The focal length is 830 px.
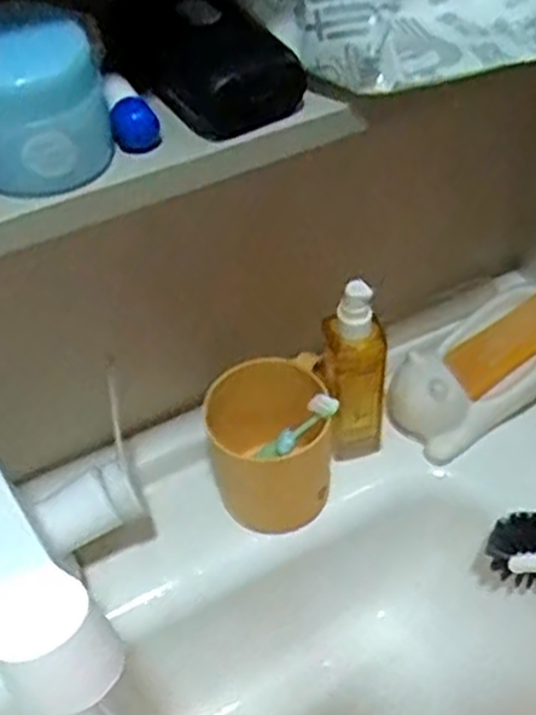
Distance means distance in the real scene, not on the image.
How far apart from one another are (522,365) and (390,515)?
15.2 centimetres

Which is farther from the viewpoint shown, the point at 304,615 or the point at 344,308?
the point at 304,615

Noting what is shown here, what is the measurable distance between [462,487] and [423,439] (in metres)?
0.05

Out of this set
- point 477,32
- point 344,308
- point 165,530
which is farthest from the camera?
point 165,530

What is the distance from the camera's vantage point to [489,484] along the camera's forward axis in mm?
620

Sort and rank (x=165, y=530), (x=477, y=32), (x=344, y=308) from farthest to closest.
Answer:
(x=165, y=530)
(x=344, y=308)
(x=477, y=32)

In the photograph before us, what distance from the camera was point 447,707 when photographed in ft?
2.01

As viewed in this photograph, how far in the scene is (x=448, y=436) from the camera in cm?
61.8

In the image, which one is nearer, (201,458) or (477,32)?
(477,32)

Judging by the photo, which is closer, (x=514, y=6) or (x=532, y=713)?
(x=514, y=6)

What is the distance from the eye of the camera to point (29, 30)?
335mm

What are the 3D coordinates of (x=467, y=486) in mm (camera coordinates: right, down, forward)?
(154, 99, 621)

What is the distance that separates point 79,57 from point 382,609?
0.46 m

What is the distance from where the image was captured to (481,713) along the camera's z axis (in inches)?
23.49

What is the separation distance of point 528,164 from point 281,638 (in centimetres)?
41.7

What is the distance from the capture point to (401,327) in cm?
72.9

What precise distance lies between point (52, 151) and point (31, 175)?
0.01m

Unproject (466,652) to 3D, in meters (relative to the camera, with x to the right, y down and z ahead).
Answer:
(0.154, 0.230, 0.615)

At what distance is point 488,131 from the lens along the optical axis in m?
0.64

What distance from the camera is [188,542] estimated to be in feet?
2.00

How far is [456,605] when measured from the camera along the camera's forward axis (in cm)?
62.0

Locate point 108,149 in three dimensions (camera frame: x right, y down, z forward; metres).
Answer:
(-0.062, -0.081, 0.352)
